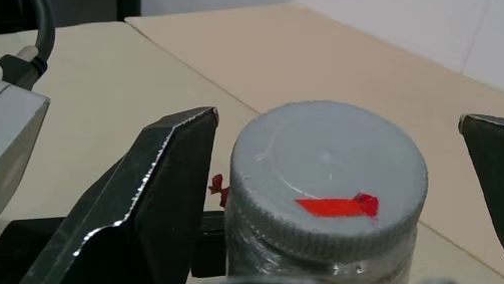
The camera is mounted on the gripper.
Prompt: What gripper opening do I need for the lid? [metres] Return JSON.
Response: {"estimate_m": 0.039}

